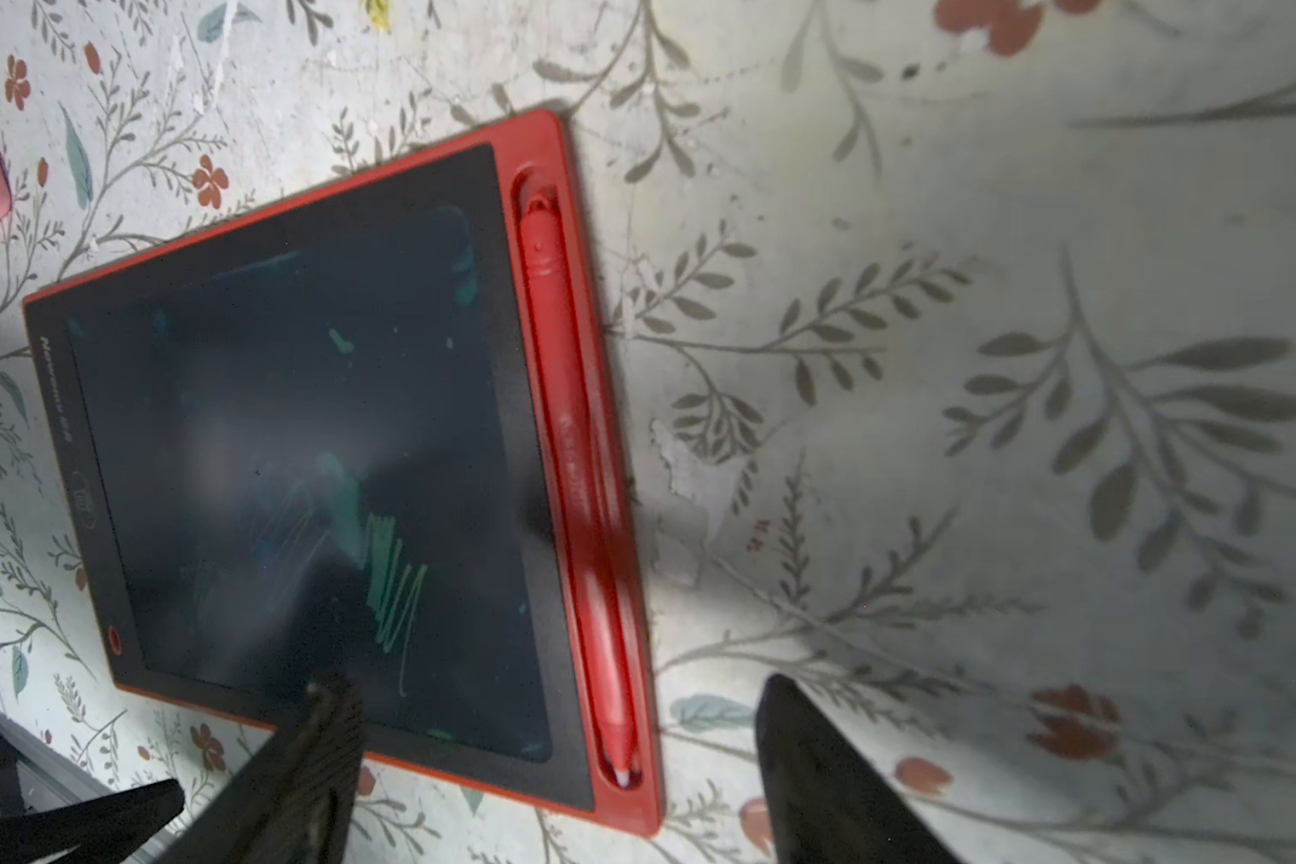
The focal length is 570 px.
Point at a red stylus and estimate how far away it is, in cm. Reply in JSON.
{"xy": [540, 225], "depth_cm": 11.2}
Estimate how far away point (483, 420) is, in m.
0.13
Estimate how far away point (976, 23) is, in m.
0.08
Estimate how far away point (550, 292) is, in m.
0.11
